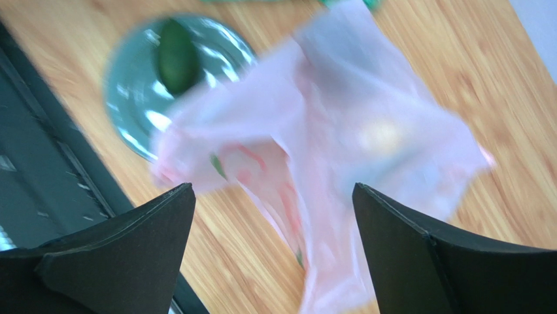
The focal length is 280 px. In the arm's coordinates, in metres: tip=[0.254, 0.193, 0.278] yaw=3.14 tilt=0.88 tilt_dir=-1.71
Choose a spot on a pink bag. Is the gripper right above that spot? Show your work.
Pink bag: pixel (329, 121)
Where the gripper would land: (246, 165)
Offset right in the image ≈ 0.111 m
Offset up in the image ≈ 0.061 m
Image right, in the arm's axes = (cos(yaw), sin(yaw)) = (cos(3.14), sin(3.14)) = (-1.000, 0.002)
Image up, in the arm's axes = (-sin(yaw), cos(yaw)) = (-0.002, -1.000)
Move = offset right × image right + offset up × image up = 0.111 × (-1.000, 0.002) + 0.061 × (-0.002, -1.000) = (-0.111, -0.061) m
New position = tip + move = (0.254, 0.193) + (-0.111, -0.061) = (0.143, 0.132) m
Length of the move = √((-0.111)² + (-0.061)²) = 0.127 m
Lined up (within 0.02 m)? 0.127 ≥ 0.02, so no
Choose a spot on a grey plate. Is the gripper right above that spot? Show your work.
Grey plate: pixel (138, 98)
Where the gripper would land: (246, 165)
Offset right in the image ≈ -0.149 m
Offset up in the image ≈ 0.095 m
Image right, in the arm's axes = (cos(yaw), sin(yaw)) = (cos(3.14), sin(3.14)) = (-1.000, 0.002)
Image up, in the arm's axes = (-sin(yaw), cos(yaw)) = (-0.002, -1.000)
Move = offset right × image right + offset up × image up = -0.149 × (-1.000, 0.002) + 0.095 × (-0.002, -1.000) = (0.149, -0.095) m
New position = tip + move = (0.254, 0.193) + (0.149, -0.095) = (0.403, 0.098) m
Length of the move = √(0.149² + (-0.095)²) = 0.177 m
Lined up (within 0.02 m)? 0.177 ≥ 0.02, so no
